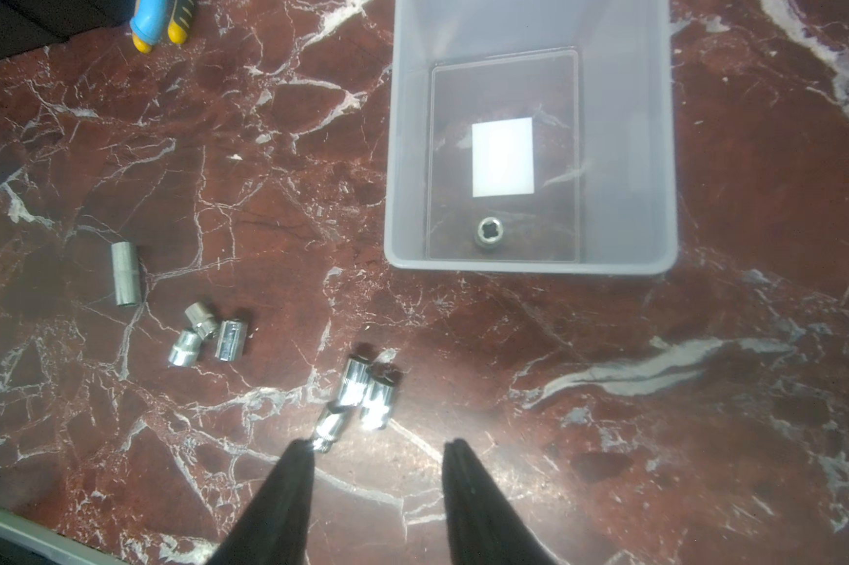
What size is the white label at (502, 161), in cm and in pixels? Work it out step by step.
True size ~ 4.4 cm
Edges: (501, 120), (503, 194)
Size in pixels = sqrt((503 - 501)**2 + (194 - 120)**2) = 74 px
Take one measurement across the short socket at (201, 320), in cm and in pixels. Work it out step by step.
True size ~ 2.8 cm
Edges: (190, 305), (213, 335)
Size in pixels = sqrt((213 - 190)**2 + (335 - 305)**2) = 38 px
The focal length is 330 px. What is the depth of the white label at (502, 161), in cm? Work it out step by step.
Depth = focal length * true size / size in pixels = 330 * 4.4 / 74 = 19.6 cm
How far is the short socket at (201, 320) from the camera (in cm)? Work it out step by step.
Depth = focal length * true size / size in pixels = 330 * 2.8 / 38 = 24.3 cm
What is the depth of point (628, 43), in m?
0.148
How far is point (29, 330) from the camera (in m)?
0.302
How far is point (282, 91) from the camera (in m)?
0.256
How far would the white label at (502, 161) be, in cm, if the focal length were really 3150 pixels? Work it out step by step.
Depth = focal length * true size / size in pixels = 3150 * 4.4 / 74 = 187.3 cm
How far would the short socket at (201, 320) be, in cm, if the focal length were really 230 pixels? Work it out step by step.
Depth = focal length * true size / size in pixels = 230 * 2.8 / 38 = 16.9 cm
